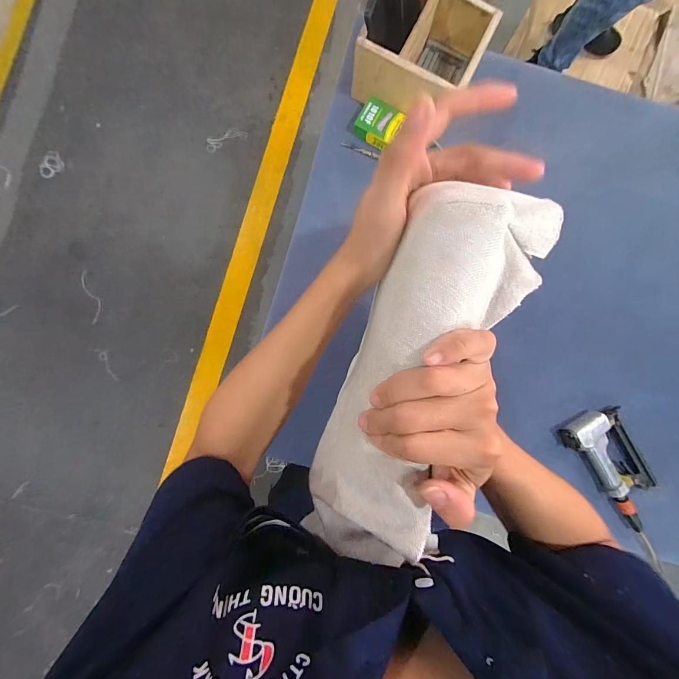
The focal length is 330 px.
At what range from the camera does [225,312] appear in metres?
1.44

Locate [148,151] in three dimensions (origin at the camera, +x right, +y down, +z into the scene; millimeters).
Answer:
(-819, -806, 1405)

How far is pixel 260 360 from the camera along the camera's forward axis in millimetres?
299

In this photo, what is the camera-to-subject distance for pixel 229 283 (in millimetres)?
1441

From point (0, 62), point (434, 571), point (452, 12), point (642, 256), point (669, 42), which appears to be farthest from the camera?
point (0, 62)

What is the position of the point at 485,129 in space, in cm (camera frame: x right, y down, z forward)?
(34.1, -49.3, 76.7)

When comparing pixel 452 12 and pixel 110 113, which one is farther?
pixel 110 113

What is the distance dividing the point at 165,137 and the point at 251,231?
53.7 cm

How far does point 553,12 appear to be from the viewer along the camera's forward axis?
127.6 cm

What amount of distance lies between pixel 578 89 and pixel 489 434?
94.6 cm

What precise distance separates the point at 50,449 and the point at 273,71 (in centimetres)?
193.7

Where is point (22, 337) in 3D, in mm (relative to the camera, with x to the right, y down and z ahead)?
(-1392, -9, 1436)

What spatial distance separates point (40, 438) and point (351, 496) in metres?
1.81

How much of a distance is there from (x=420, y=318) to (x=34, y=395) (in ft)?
6.20

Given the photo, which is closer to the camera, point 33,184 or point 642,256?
point 642,256

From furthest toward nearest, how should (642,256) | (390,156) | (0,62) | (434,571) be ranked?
(0,62) → (642,256) → (434,571) → (390,156)

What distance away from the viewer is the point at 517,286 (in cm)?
21.7

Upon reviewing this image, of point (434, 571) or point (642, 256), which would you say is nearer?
point (434, 571)

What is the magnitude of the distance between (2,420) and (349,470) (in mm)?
1911

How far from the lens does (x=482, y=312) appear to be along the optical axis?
0.22 m

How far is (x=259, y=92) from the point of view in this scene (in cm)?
146.2

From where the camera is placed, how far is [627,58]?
129.1 cm

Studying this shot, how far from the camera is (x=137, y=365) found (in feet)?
4.72
